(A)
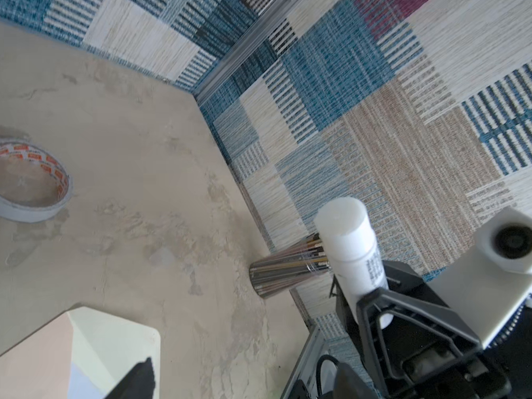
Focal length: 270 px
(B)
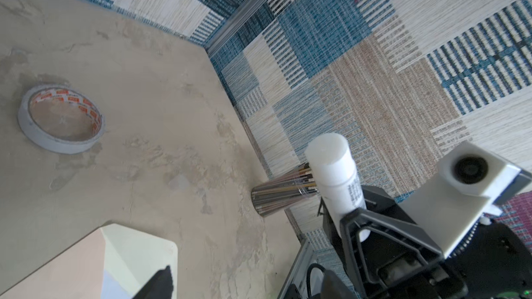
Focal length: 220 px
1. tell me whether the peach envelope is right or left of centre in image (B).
left
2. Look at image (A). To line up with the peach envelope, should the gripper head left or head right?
left
